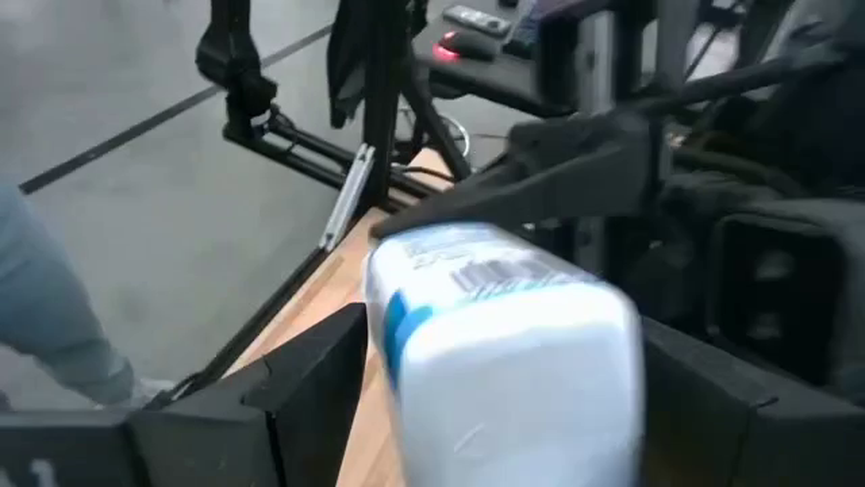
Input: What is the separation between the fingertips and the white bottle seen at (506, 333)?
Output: Approx. 4.4 cm.
